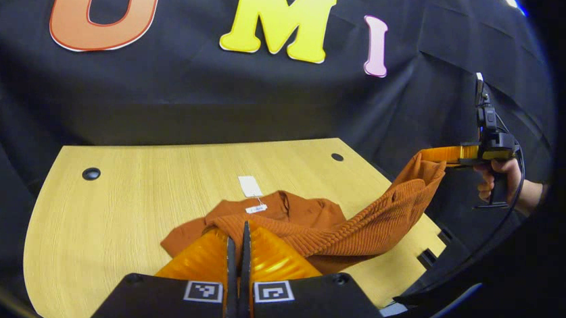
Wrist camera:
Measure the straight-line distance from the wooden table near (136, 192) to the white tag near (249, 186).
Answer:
28.1 cm
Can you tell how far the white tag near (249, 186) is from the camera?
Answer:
54.7 cm
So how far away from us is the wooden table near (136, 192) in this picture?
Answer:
40.9 cm
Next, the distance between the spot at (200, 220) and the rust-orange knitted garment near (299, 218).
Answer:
21.0 cm
